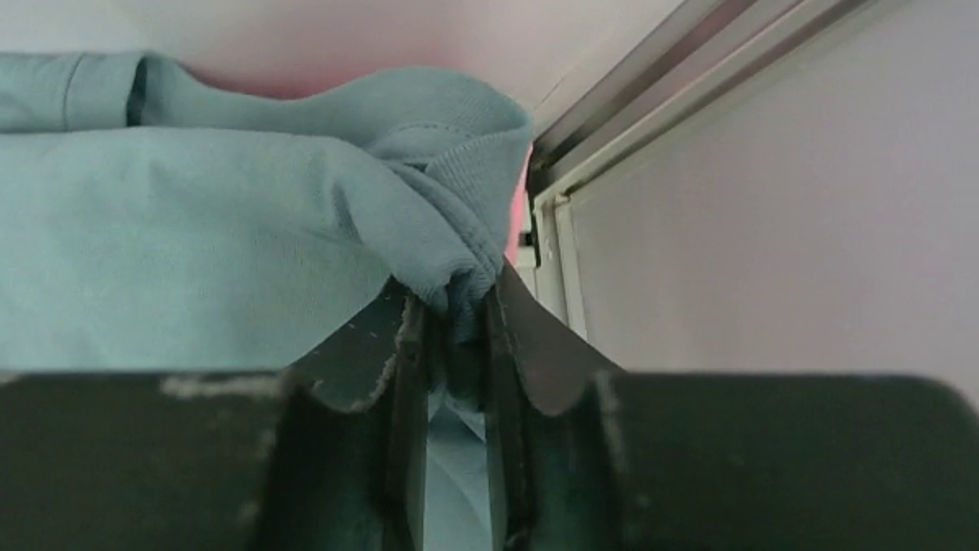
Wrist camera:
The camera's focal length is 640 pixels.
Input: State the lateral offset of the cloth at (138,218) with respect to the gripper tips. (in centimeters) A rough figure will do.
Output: It comes to 10 centimeters to the left.
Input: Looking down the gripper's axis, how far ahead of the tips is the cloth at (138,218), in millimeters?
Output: The cloth at (138,218) is 41 millimeters ahead.
